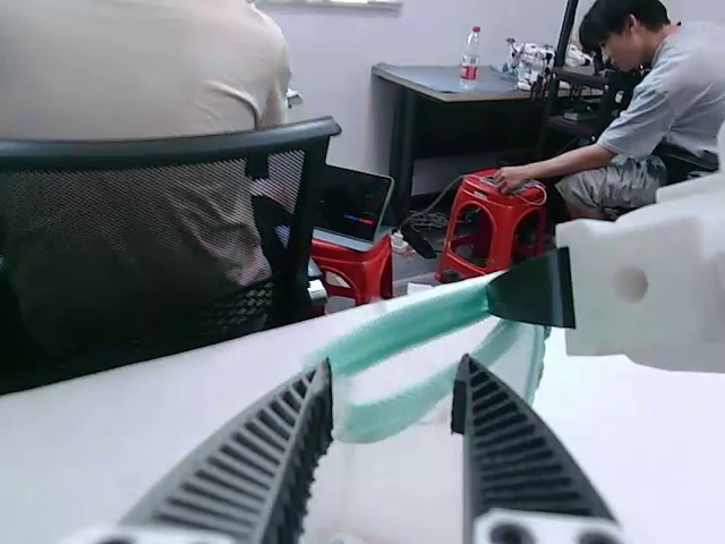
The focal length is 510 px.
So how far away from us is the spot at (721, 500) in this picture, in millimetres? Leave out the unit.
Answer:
391
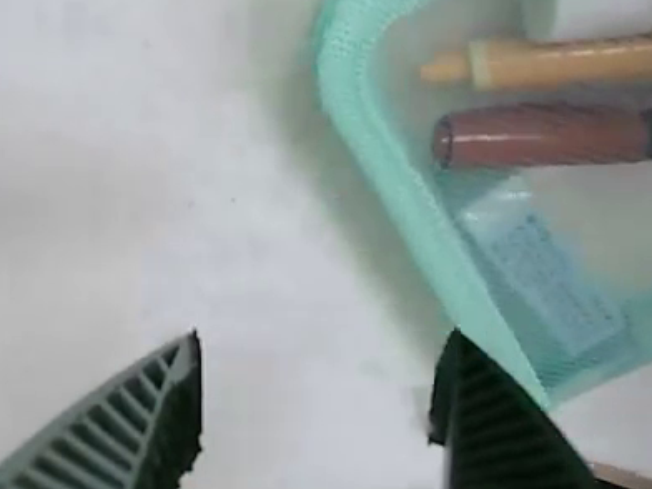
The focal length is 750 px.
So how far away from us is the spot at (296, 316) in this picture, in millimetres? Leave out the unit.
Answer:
202
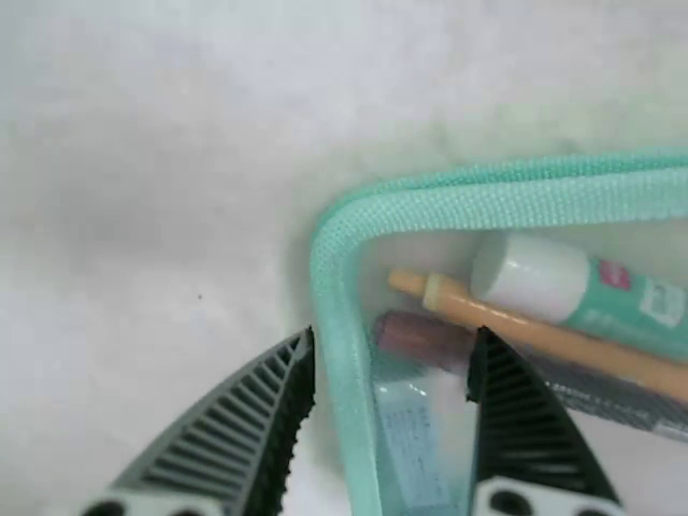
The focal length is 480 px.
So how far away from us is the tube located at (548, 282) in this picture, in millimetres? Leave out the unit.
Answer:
127
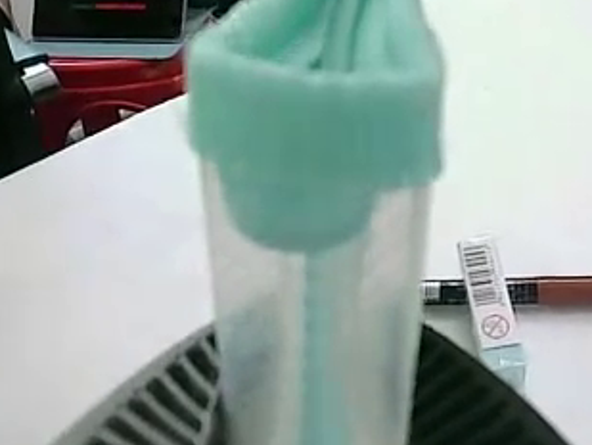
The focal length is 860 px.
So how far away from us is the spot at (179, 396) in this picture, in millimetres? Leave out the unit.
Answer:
105
